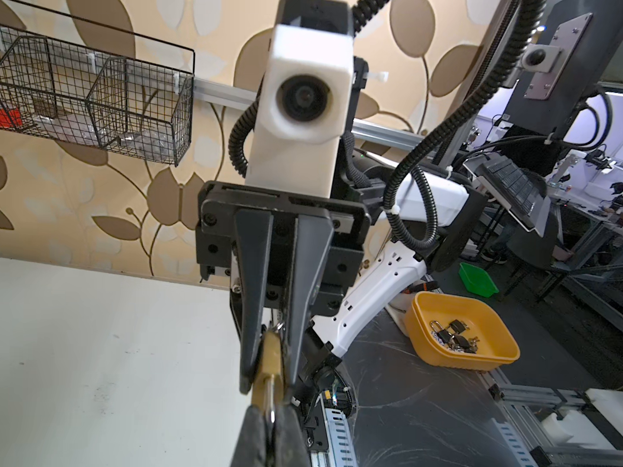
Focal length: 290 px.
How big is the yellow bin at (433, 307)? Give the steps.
Real span ≈ 25.1 cm
Edges: (405, 325), (514, 339)
Span in pixels = √((514 - 405)² + (339 - 325)²) = 110 px
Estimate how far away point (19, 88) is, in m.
0.383
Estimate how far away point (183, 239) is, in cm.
73.7
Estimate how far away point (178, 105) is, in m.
0.430
